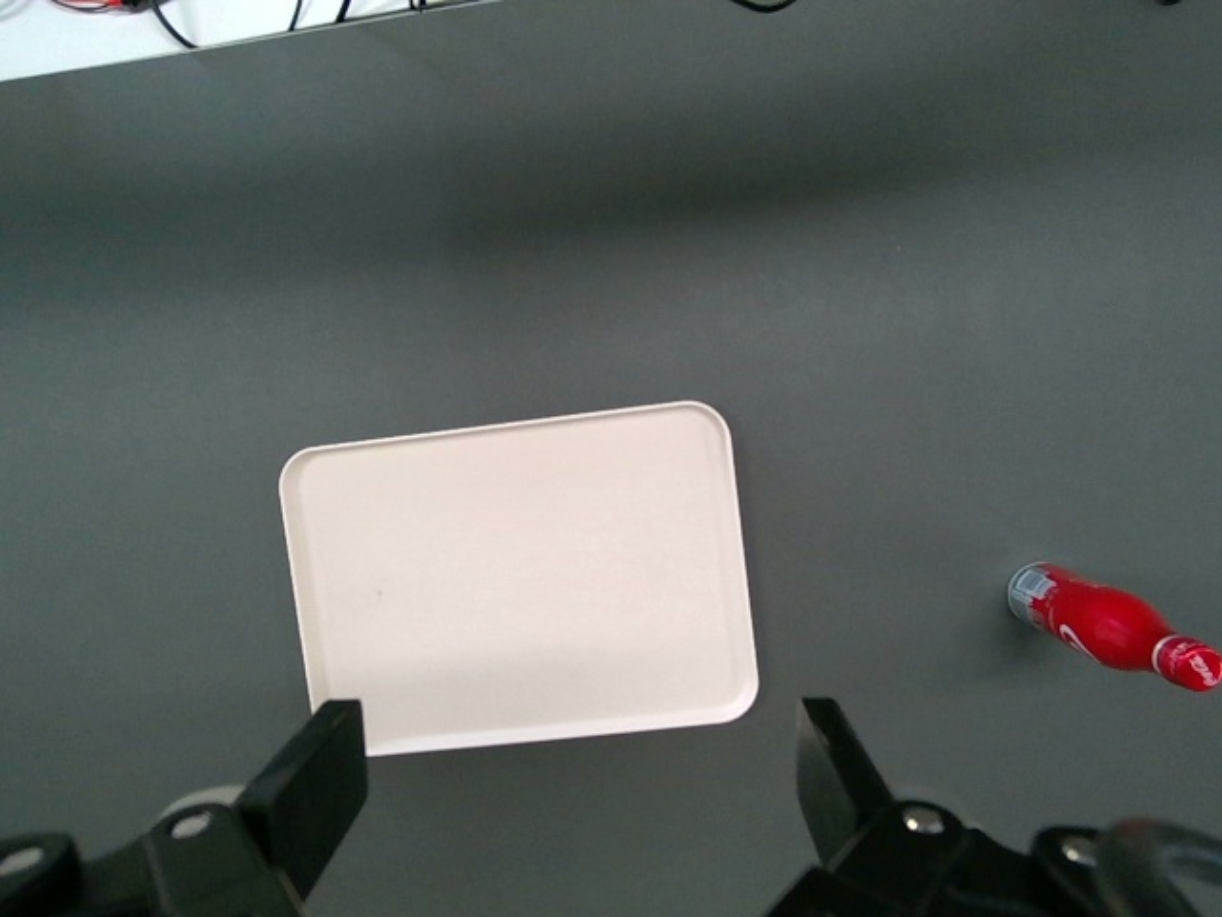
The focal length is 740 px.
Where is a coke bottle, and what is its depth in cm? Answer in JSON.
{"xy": [1112, 627], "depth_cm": 46.8}
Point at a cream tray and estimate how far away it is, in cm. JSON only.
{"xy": [518, 575], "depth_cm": 61.7}
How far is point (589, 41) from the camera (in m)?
0.604
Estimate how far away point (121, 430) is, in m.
0.633
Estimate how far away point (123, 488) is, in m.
0.634
